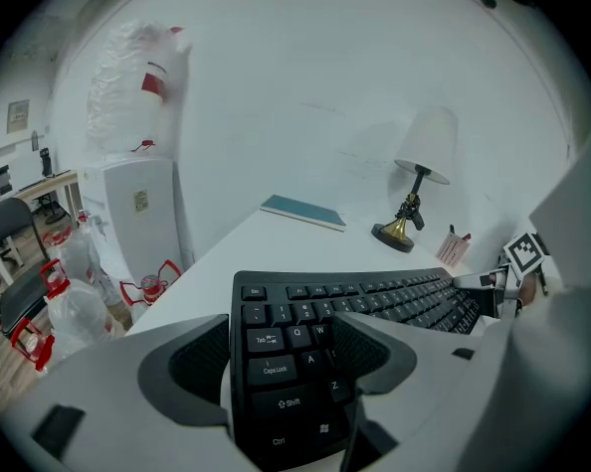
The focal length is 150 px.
Question: Depth estimate for the point at 277,328, please. Give it in metres.
Answer: 0.089 metres

Question: Tell me if the point at 278,323 is farther away than the point at 206,230. Reply YES or NO.
Answer: NO

Question: please estimate depth for the point at 250,278
Give it in metres.
Answer: 0.114 metres

